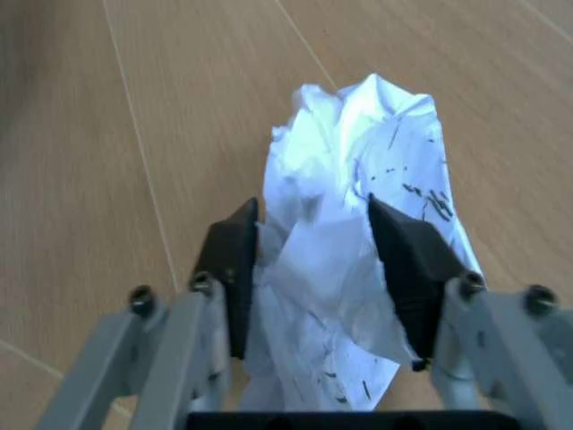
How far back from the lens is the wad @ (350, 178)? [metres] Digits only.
0.136
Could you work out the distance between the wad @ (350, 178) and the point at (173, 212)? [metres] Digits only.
0.118
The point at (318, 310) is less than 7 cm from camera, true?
Nope.
